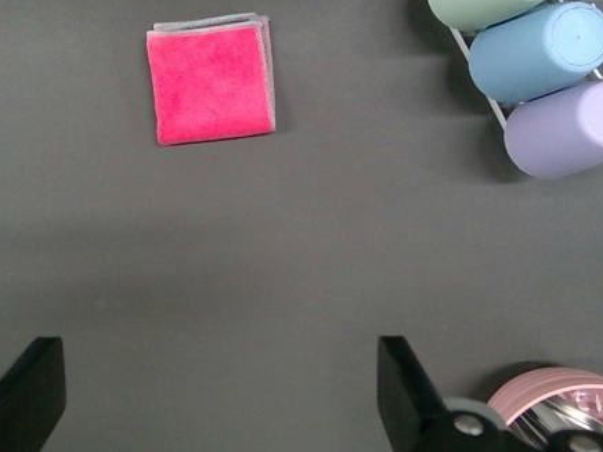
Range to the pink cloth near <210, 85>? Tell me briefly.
That's 53.9 cm.

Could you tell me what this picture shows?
A folded pink cloth lies on a plain grey surface, with green, blue and purple cups in a rack at the top right, a pink-rimmed container at the bottom right, and black gripper fingers at the lower edge.

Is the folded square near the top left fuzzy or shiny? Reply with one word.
Fuzzy

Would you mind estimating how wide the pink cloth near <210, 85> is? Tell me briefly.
I'd estimate 12.1 cm.

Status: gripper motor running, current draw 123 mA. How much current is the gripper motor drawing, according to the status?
The gripper motor is drawing 123 mA.

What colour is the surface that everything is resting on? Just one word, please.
Grey

